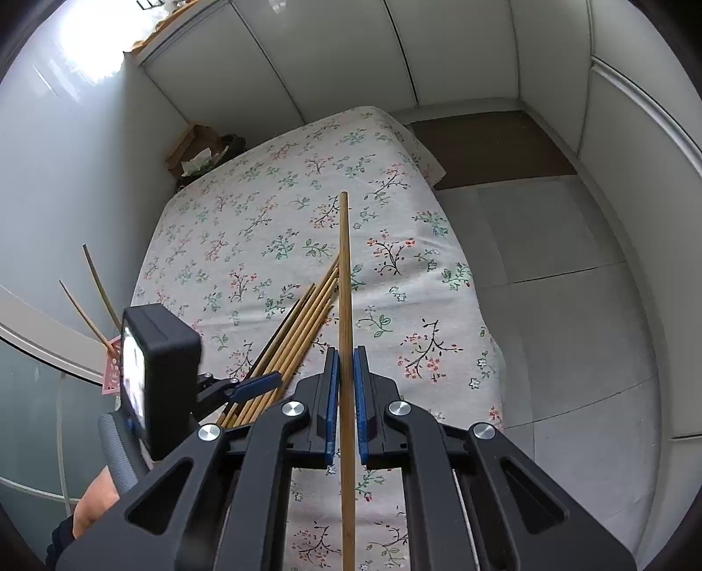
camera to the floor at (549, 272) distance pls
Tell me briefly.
Approximately 484 mm.
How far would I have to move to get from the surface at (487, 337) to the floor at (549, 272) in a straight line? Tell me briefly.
Around 441 mm, point to point.
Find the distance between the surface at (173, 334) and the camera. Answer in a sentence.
It's roughly 106 mm from the lens.
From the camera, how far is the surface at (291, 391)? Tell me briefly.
Roughly 250 mm.
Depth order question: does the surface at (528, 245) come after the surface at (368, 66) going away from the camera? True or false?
False.
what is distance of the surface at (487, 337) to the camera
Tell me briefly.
Maybe 209 mm.
